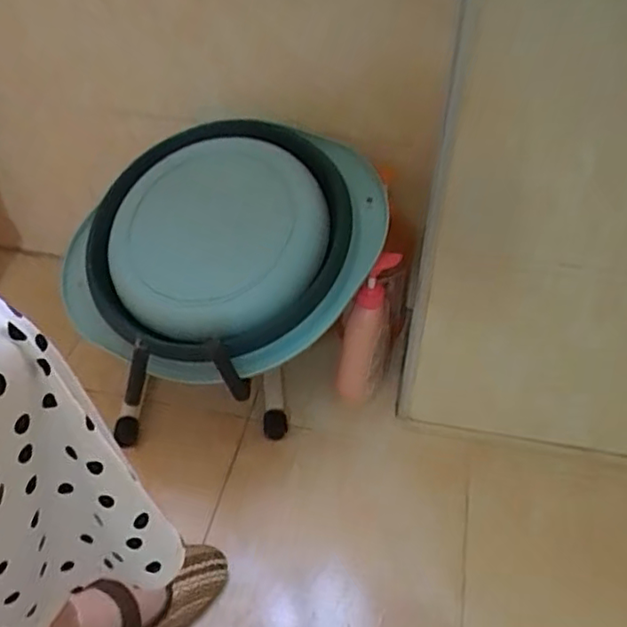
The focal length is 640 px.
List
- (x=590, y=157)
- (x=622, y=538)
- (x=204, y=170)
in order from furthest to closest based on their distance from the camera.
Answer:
(x=204, y=170) → (x=622, y=538) → (x=590, y=157)

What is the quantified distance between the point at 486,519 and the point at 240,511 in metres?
0.291

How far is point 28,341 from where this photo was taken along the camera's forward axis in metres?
0.340

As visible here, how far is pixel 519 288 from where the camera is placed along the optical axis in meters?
0.715

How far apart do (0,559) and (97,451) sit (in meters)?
0.082

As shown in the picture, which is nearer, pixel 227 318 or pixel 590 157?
pixel 590 157

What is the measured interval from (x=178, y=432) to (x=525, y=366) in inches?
18.31

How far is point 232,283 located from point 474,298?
288 millimetres

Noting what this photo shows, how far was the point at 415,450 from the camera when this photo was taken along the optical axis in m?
0.814

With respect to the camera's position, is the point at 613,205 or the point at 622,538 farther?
the point at 622,538

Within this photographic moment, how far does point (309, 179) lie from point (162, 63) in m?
0.293

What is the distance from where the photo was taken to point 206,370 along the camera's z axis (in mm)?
741

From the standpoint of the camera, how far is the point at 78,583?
0.508m

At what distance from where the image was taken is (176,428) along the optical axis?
883 millimetres

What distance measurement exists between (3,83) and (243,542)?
0.712 metres

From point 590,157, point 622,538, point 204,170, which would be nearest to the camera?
point 590,157

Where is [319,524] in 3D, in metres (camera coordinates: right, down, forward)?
(0.007, 0.249, 0.753)

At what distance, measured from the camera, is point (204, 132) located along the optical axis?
2.794 feet

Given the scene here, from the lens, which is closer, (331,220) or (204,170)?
(331,220)

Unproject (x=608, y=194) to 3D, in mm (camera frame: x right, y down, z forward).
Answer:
(277, -112, 598)

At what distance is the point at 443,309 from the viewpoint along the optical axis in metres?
0.770

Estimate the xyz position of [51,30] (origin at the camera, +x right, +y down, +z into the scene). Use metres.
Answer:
(-0.352, -0.380, 0.857)

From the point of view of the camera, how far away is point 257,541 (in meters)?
0.740
